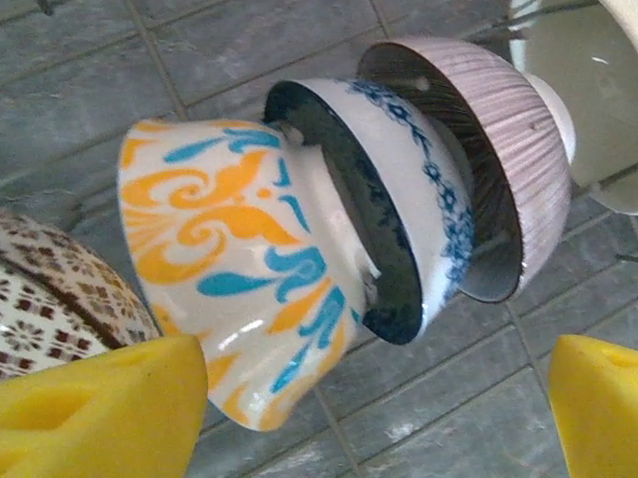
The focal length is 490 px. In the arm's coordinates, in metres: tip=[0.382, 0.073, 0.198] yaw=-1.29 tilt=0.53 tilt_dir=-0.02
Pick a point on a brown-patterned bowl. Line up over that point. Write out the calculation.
Brown-patterned bowl: pixel (455, 80)
Going straight down, the gripper lands at: (343, 301)
Gap right in the image ≈ 0.035 m
Gap up in the image ≈ 0.068 m
Image right, in the arm's axes = (cos(yaw), sin(yaw)) = (cos(-1.29), sin(-1.29)) = (0.277, -0.961)
Image up, in the arm's axes = (-sin(yaw), cos(yaw)) = (0.961, 0.277)
Move = gap right · image right + gap up · image up = 0.035 · (0.277, -0.961) + 0.068 · (0.961, 0.277) = (0.075, -0.015) m
New position = tip + move = (0.382, 0.073) + (0.075, -0.015) = (0.457, 0.058) m
Length of the move = √(0.075² + (-0.015)²) = 0.076 m
Lined up to begin with (within 0.02 m)? 0.076 ≥ 0.02, so no
